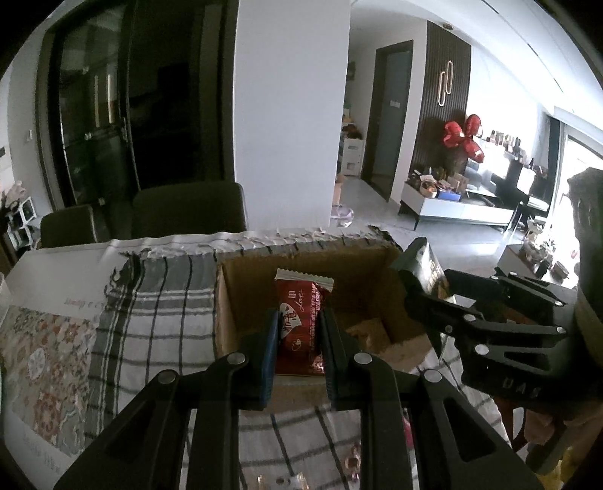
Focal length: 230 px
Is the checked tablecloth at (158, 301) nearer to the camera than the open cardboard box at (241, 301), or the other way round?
the open cardboard box
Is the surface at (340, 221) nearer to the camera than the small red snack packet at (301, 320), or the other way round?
the small red snack packet at (301, 320)
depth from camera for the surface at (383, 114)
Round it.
258 centimeters
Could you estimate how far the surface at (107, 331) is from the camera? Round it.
30 centimeters
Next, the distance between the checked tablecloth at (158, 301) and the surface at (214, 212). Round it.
30 centimeters
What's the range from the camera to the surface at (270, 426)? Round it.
23 centimeters
